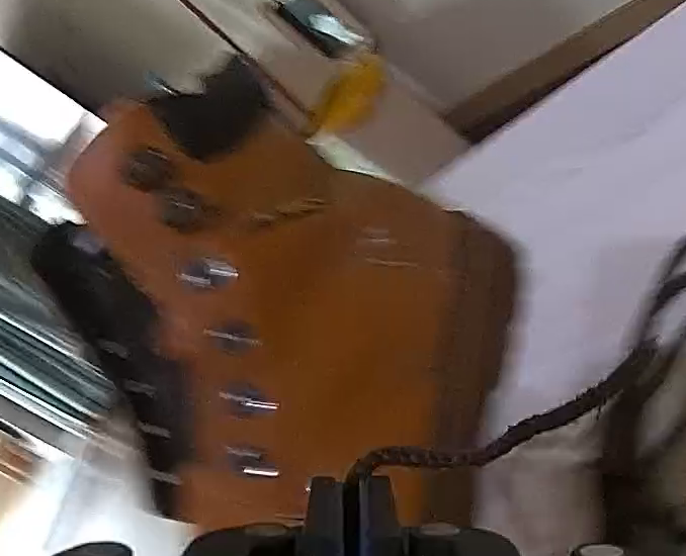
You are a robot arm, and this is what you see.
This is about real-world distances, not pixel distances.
point-to-point distance point [388, 226]–point [35, 427] - 394cm
lens-to-point [387, 62] distance - 190cm
point [35, 427] depth estimate - 375cm
more distant: point [306, 103] or point [301, 180] - point [306, 103]
point [288, 319] observed depth - 24cm
point [388, 226] camera depth - 27cm
